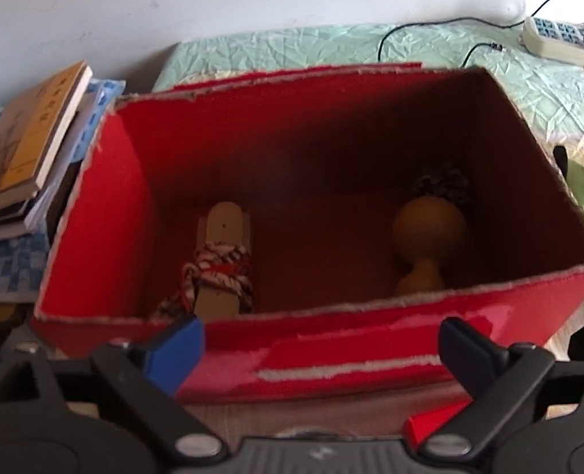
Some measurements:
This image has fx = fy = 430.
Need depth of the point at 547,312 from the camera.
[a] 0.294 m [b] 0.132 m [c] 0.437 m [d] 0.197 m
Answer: [d] 0.197 m
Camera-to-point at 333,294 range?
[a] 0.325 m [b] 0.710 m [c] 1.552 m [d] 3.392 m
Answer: [a] 0.325 m
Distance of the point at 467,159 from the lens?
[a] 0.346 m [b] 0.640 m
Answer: [a] 0.346 m
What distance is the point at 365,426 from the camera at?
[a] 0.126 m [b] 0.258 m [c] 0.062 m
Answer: [b] 0.258 m
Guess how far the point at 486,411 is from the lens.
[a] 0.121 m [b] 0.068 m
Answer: [b] 0.068 m
